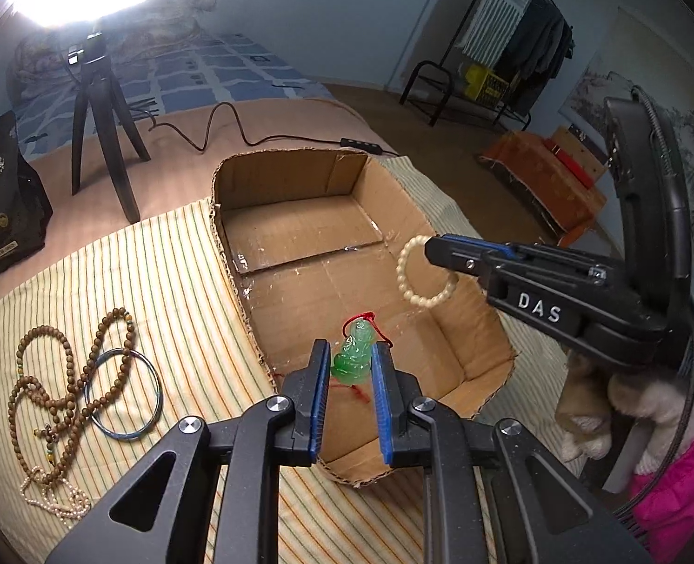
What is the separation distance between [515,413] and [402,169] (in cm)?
36.4

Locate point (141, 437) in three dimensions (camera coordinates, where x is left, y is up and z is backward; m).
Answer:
(0.139, -0.106, -0.134)

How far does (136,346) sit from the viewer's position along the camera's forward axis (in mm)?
167

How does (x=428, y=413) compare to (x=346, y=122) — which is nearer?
(x=428, y=413)

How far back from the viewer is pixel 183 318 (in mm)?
193

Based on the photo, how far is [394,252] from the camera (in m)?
0.286

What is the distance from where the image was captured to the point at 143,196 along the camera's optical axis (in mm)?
247

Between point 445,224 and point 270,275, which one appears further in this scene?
point 445,224

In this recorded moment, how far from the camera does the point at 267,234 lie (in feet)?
0.830

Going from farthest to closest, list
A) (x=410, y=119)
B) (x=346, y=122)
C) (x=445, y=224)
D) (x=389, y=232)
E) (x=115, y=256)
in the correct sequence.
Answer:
(x=410, y=119) → (x=346, y=122) → (x=445, y=224) → (x=389, y=232) → (x=115, y=256)

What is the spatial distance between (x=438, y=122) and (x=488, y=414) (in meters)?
1.861

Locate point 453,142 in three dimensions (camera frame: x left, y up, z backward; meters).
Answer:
(-0.636, 0.832, -1.478)

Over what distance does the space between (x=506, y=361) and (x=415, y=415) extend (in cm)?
16.1

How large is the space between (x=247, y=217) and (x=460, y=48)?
5.894 feet

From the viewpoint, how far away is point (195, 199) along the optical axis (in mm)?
264

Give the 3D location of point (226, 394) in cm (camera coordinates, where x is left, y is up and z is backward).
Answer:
(8.3, -7.8, -17.4)

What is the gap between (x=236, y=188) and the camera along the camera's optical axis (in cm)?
24.2

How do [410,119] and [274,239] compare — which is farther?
[410,119]

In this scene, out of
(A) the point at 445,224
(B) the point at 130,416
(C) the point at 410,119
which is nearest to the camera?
(B) the point at 130,416

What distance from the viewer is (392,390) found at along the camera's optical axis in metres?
0.087

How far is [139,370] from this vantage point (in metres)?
0.159

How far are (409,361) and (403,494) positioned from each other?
0.110m

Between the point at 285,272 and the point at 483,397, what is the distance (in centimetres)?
18.2
